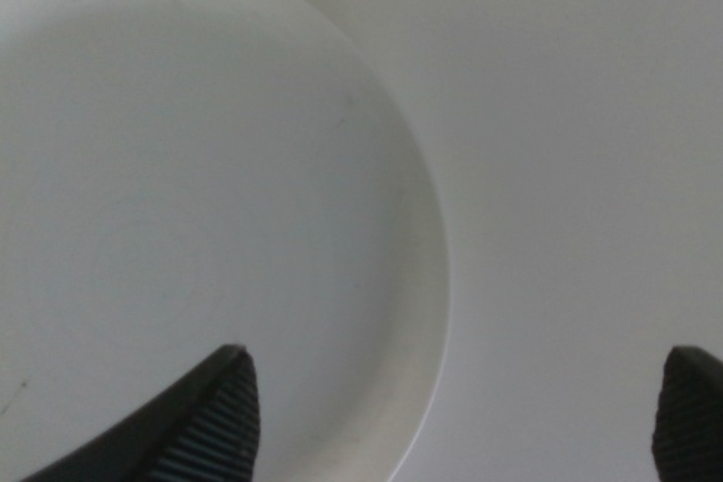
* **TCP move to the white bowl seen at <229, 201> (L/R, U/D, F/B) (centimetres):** left 6.5, then up 0.5, then forward 9.5
